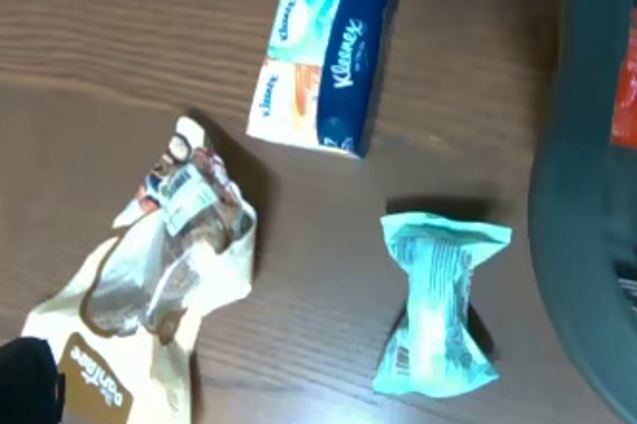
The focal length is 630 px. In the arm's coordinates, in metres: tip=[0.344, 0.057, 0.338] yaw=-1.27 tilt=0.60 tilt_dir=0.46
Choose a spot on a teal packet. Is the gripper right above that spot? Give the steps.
Teal packet: pixel (436, 365)
Spot straight below the gripper: (406, 272)
Gap right in the picture ≈ 0.018 m
Gap up in the picture ≈ -0.056 m
Picture right, in the arm's axes = (cos(yaw), sin(yaw)) = (cos(-1.27), sin(-1.27)) = (0.296, -0.955)
Picture up, in the arm's axes = (-sin(yaw), cos(yaw)) = (0.955, 0.296)
Move = gap right × picture right + gap up × picture up = 0.018 × (0.296, -0.955) + (-0.056) × (0.955, 0.296) = (-0.048, -0.034) m
Goal = tip + move = (0.344, 0.057) + (-0.048, -0.034) = (0.296, 0.023) m
Length of the move = √((-0.048)² + (-0.034)²) = 0.059 m
Lined up (within 0.02 m)? 0.059 ≥ 0.02, so no
